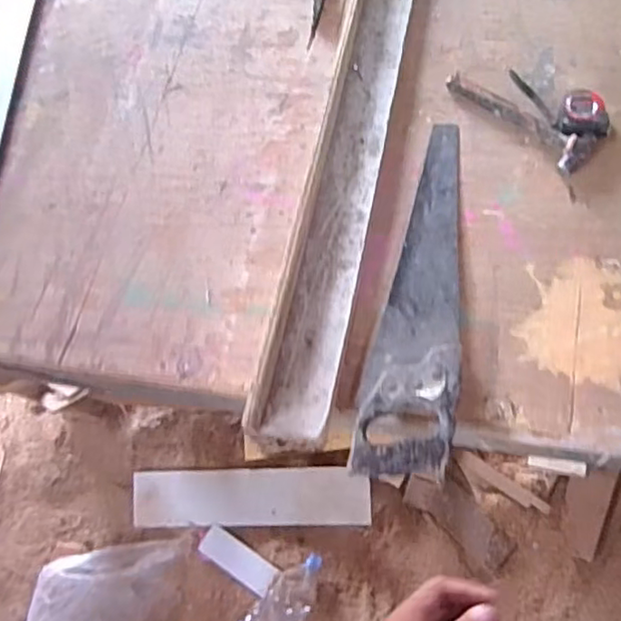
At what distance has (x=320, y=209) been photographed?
869 mm

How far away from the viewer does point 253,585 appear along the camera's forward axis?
4.825 feet

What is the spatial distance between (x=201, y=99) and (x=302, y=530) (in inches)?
39.40

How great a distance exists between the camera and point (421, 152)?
89.9cm

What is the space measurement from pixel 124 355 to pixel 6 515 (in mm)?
1048

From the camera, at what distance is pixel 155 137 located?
1.019m

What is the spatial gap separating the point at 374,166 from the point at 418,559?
965 mm

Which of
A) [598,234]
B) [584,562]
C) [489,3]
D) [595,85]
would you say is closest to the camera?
[598,234]

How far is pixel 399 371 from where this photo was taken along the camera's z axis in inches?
29.55

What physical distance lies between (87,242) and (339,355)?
1.382 ft

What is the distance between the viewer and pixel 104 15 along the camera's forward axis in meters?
1.156

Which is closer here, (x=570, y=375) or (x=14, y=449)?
(x=570, y=375)

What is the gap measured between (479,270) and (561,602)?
3.082 feet

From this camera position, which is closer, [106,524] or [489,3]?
[489,3]

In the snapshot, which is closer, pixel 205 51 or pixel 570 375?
pixel 570 375

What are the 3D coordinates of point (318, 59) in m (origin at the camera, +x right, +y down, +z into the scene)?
(0.021, -0.412, 1.024)

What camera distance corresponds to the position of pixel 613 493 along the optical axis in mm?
1332

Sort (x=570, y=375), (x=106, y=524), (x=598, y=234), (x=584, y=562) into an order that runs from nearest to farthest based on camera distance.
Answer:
(x=570, y=375) → (x=598, y=234) → (x=584, y=562) → (x=106, y=524)

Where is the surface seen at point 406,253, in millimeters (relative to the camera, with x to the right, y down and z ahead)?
(136, -77, 830)

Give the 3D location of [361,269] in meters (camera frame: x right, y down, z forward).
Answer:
(0.075, -0.056, 0.833)

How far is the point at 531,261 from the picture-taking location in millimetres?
798

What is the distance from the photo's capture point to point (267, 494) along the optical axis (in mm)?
1523

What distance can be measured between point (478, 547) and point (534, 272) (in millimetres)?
861
